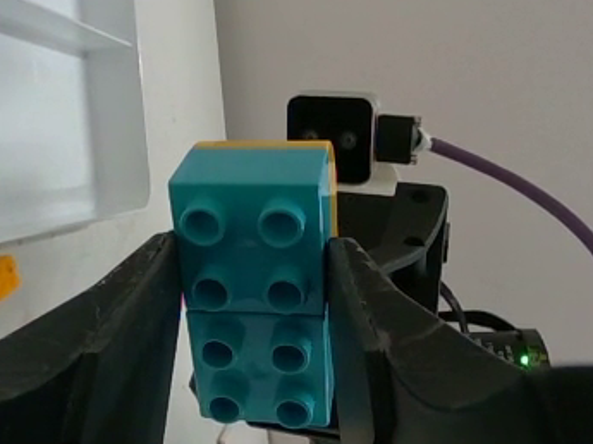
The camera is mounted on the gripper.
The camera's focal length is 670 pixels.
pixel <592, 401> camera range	0.034 metres
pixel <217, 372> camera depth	0.157 metres
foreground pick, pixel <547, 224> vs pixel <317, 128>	pixel <317, 128>
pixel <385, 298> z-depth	0.105 metres
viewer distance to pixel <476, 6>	0.742 metres
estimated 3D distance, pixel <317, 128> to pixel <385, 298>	0.216 metres
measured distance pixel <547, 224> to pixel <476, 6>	0.259 metres
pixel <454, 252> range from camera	0.779 metres
